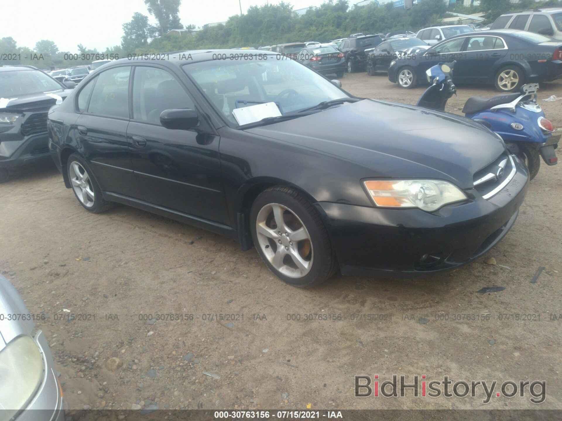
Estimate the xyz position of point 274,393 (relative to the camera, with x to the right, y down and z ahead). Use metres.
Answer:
(-0.03, 0.94, 2.34)

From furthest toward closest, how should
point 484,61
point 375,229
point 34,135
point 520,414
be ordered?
point 484,61
point 34,135
point 375,229
point 520,414

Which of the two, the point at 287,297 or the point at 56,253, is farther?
the point at 56,253

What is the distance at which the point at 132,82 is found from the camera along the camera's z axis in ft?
13.5

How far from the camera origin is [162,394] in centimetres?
242

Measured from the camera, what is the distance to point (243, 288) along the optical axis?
11.0ft

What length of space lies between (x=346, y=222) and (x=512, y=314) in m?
1.15

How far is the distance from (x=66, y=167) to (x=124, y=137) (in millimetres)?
1570

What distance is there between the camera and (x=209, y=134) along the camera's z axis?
3385 millimetres

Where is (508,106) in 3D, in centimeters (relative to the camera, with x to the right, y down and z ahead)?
(229, -105, 461)

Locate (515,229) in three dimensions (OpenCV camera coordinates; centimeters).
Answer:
(197, 16, 384)

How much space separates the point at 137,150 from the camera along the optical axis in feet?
12.9

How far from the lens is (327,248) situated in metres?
2.88

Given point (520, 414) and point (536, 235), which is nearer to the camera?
point (520, 414)

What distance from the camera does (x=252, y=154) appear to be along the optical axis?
10.2ft

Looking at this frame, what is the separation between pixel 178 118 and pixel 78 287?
61.4 inches

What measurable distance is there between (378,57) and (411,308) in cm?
1524

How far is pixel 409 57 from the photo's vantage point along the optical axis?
43.0 feet

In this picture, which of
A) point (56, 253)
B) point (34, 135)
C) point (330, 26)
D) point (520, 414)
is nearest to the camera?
point (520, 414)

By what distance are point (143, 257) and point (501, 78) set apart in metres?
9.65

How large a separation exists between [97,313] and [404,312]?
2.10m

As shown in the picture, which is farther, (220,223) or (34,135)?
(34,135)

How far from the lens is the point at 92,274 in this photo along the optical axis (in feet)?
12.4
